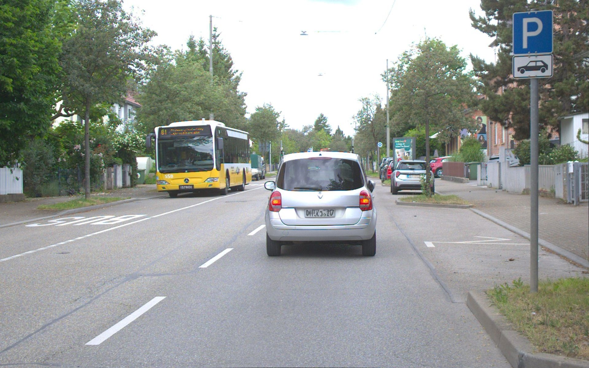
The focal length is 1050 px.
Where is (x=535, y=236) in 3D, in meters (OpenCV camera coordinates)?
(4.56, 1.05, 19.75)

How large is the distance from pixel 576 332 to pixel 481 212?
66.6 feet

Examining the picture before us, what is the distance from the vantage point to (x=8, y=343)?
8.59 metres

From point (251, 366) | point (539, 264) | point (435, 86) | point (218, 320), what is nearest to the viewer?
point (251, 366)

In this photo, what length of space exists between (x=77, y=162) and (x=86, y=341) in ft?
122

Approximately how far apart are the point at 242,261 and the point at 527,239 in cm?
652

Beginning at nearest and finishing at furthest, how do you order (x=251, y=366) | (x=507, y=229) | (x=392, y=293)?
(x=251, y=366) < (x=392, y=293) < (x=507, y=229)

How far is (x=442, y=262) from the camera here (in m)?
14.7

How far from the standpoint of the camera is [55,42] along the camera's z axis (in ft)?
102

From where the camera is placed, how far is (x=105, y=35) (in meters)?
35.7

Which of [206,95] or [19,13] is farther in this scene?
[206,95]

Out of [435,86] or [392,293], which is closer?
[392,293]

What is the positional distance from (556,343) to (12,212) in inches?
894

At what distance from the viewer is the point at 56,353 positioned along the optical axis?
26.7 ft

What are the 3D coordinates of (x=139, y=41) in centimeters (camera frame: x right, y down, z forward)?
(-519, -466, 3564)

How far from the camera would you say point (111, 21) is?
3476 centimetres

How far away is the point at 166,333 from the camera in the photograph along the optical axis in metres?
8.93

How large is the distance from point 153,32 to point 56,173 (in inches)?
572

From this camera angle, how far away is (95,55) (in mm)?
33740

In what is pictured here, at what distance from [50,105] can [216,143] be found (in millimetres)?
13324

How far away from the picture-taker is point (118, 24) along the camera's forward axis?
35.8 m

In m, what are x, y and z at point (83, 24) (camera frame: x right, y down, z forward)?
(-8.22, -6.08, 41.36)

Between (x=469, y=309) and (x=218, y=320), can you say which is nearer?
(x=218, y=320)
